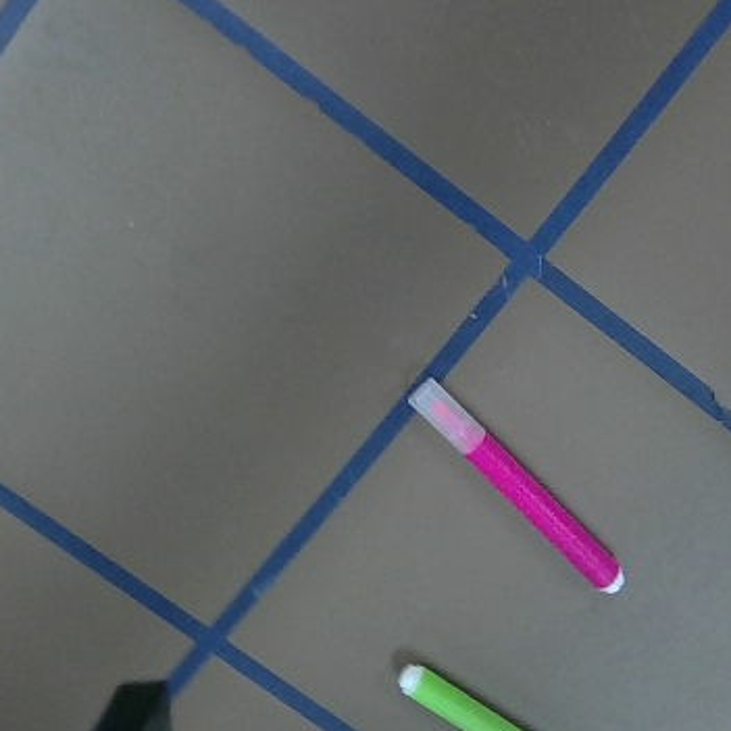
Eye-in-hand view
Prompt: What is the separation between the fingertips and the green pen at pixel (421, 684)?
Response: 12.7 inches

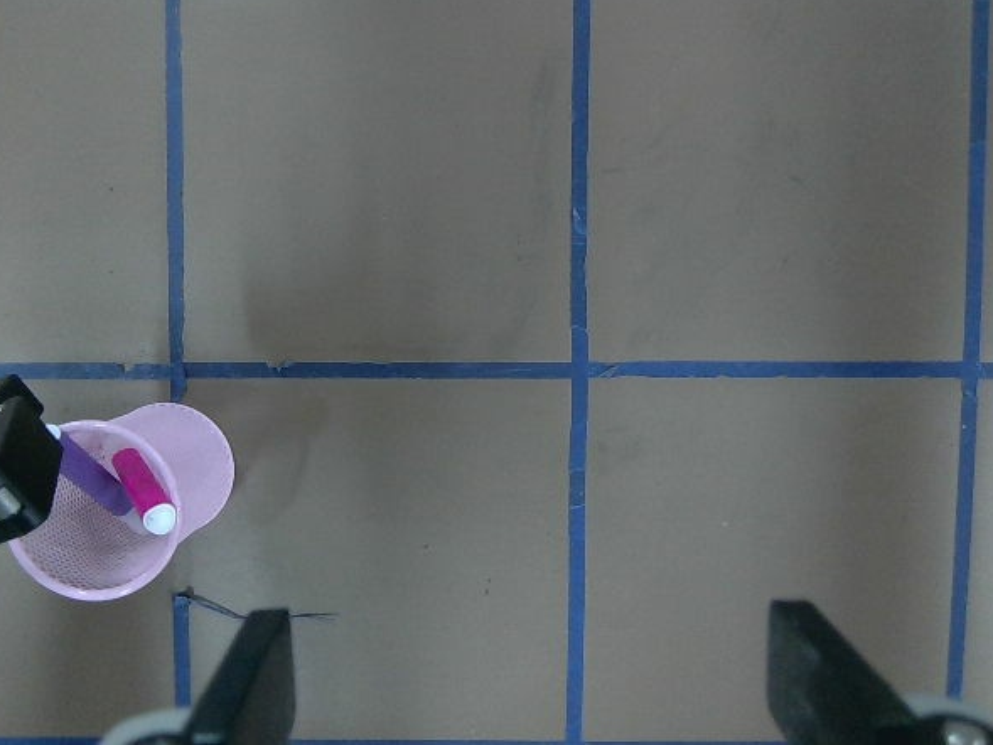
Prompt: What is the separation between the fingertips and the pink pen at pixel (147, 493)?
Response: 11.1 inches

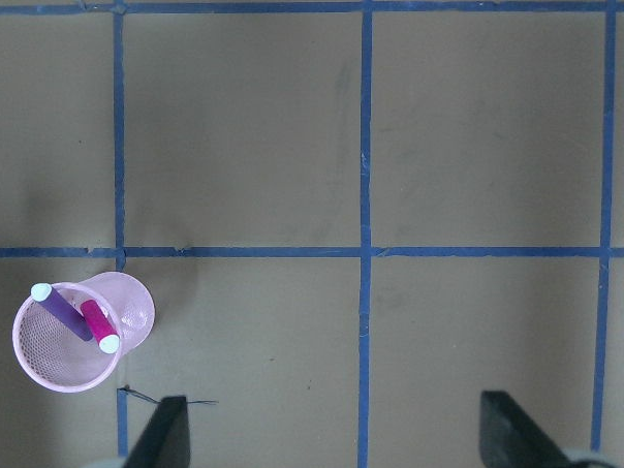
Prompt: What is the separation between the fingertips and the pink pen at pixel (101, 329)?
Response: 11.2 inches

